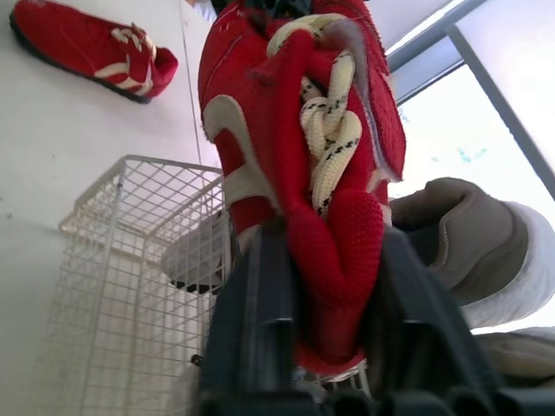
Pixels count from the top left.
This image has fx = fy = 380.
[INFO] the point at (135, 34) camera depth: 15 inches
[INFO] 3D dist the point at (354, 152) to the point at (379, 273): 1 inch
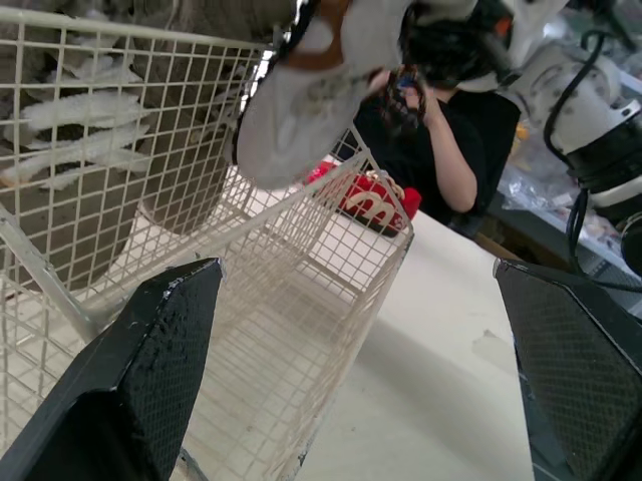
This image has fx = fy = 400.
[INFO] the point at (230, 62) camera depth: 8 inches
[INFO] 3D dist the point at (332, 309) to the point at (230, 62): 9 inches
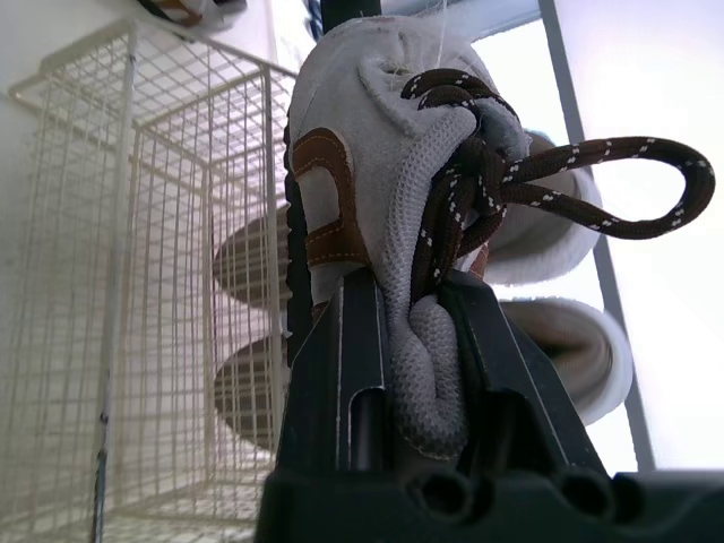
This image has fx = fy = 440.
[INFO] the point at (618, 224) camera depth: 3 inches
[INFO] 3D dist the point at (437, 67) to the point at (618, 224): 2 inches
